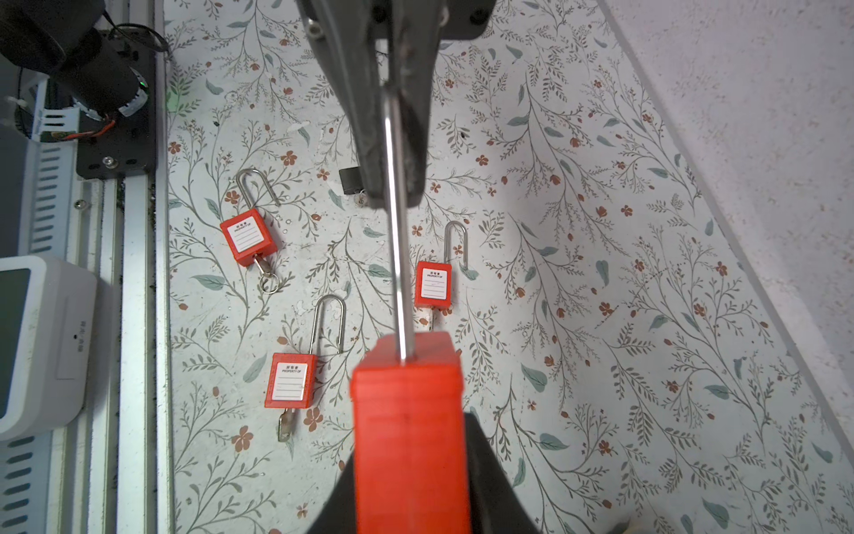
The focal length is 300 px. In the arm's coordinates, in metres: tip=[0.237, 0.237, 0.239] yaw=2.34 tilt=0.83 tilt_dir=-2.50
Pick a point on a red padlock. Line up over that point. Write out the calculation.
Red padlock: at (431, 273)
Spot straight below the gripper: (420, 429)
Error right in the image ≈ 0.040 m
Error up in the image ≈ 0.113 m
Image right, in the arm's axes = (cos(yaw), sin(yaw)) = (cos(2.34), sin(2.34)) = (-0.696, 0.718)
Image up, in the arm's axes = (-sin(yaw), cos(yaw)) = (-0.718, -0.696)
Move = error right × image right + error up × image up = 0.040 × (-0.696, 0.718) + 0.113 × (-0.718, -0.696) = (-0.109, -0.050) m
Target = tip + move = (0.237, 0.237) + (-0.109, -0.050) = (0.128, 0.187) m
Distance to move = √((-0.109)² + (-0.050)²) = 0.120 m
Lined up before the move (within 0.02 m)? 0.120 ≥ 0.02, so no
